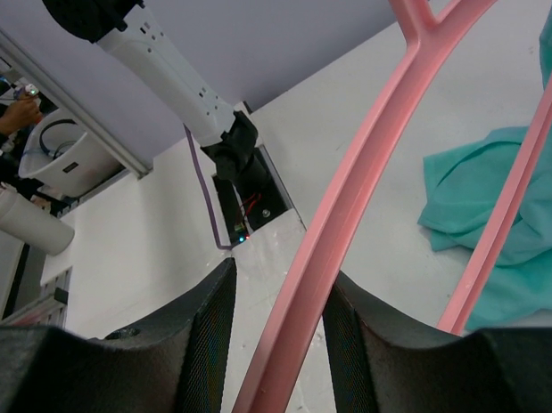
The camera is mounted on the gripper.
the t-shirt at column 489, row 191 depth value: 417mm
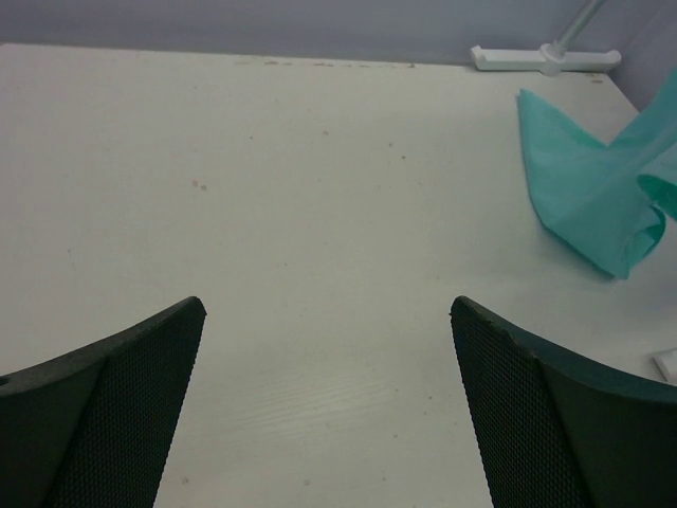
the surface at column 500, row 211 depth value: 547mm
